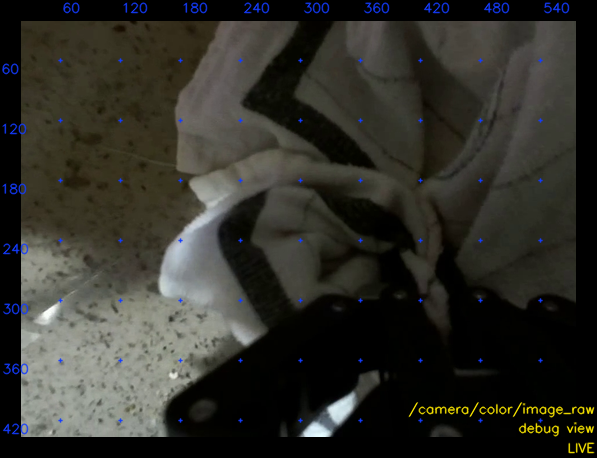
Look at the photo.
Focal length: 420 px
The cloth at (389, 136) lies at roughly 0.153 meters from the camera.
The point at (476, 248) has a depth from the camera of 0.134 meters.
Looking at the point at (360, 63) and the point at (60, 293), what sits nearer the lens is the point at (360, 63).
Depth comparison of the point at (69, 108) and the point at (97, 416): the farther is the point at (97, 416).
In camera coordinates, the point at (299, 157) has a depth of 0.150 meters.
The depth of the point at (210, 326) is 0.216 meters.
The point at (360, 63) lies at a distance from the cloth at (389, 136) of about 0.028 meters.
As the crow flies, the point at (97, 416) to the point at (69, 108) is 0.164 meters.
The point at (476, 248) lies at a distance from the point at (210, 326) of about 0.137 meters.
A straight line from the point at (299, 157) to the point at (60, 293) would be 0.148 meters long.
